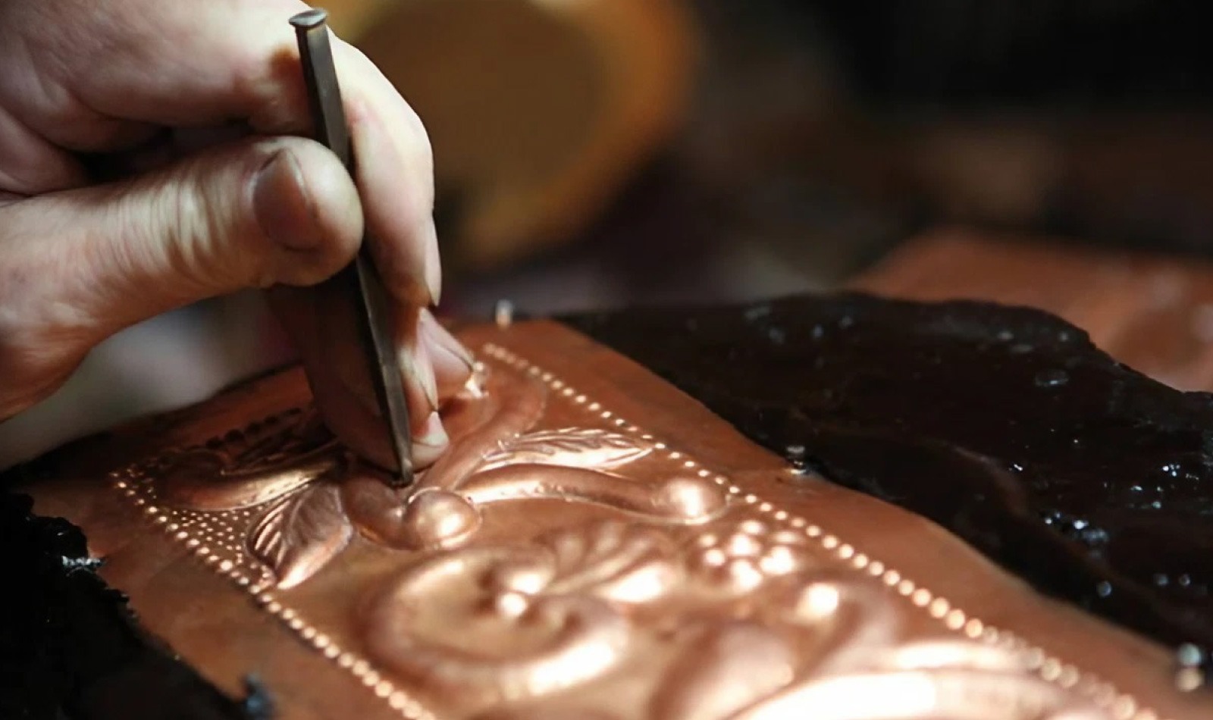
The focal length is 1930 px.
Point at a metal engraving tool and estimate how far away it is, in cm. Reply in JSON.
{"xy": [364, 263], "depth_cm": 36.9}
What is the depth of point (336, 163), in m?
0.353
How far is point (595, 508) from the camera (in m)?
0.382
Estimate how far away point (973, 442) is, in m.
0.395
